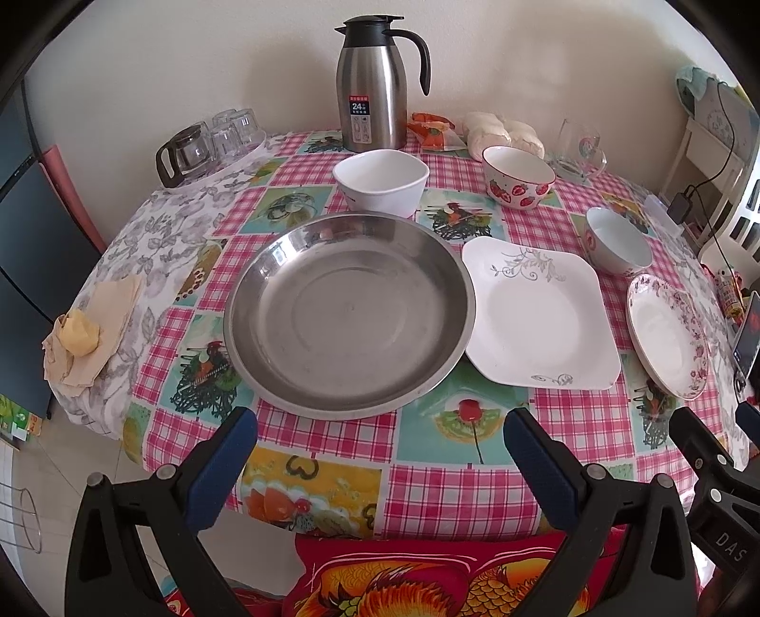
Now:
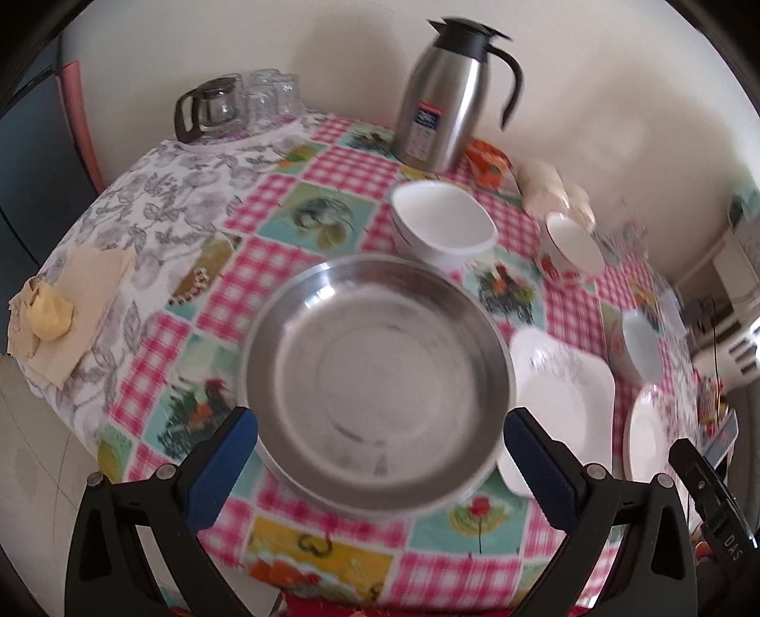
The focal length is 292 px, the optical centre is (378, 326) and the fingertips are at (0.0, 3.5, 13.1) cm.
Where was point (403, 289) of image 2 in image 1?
[359, 237]
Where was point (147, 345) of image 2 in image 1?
[161, 334]
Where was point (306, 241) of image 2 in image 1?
[277, 227]
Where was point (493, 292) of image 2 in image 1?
[448, 224]
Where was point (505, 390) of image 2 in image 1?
[462, 289]
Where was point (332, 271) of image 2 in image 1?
[292, 237]
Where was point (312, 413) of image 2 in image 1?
[292, 346]
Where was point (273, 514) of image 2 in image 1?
[264, 441]
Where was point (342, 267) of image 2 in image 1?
[300, 232]
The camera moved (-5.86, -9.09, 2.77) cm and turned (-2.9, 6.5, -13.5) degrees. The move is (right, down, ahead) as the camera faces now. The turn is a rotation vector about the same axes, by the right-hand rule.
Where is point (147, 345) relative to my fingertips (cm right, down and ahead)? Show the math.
Match in image 1: (161, 334)
Lens distortion: too large to triangulate
Estimated depth: about 22.7 cm
Right of the camera: about -23.4 cm
Down from the camera: about 1.9 cm
Offset = (right, down, depth) - fingertips = (-23.4, 1.9, 22.7) - (0.0, 3.5, 13.1) = (-23.4, -1.6, 9.6) cm
Between the fingers? no
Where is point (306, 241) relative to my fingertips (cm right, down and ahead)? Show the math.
Match in image 1: (277, 227)
Lens distortion: too large to triangulate
Estimated depth: about 31.8 cm
Right of the camera: about -8.3 cm
Down from the camera: about -9.7 cm
Offset = (right, down, depth) - fingertips = (-8.3, -9.7, 31.8) - (0.0, 3.5, 13.1) = (-8.3, -13.2, 18.7) cm
Between the fingers? no
